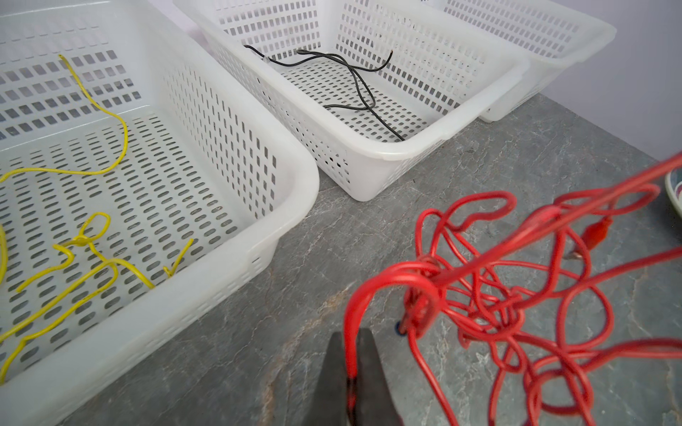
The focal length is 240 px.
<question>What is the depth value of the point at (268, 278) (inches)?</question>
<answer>8.2 in</answer>
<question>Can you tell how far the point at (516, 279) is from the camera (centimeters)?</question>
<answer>22.9 cm</answer>
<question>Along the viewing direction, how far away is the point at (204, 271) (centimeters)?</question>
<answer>10.1 cm</answer>
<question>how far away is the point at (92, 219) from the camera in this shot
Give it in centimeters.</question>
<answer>21.5 cm</answer>
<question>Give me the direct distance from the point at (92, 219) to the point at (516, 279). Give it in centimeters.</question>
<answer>39.4 cm</answer>
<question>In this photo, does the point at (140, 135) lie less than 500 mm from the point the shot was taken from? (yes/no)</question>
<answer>Yes</answer>
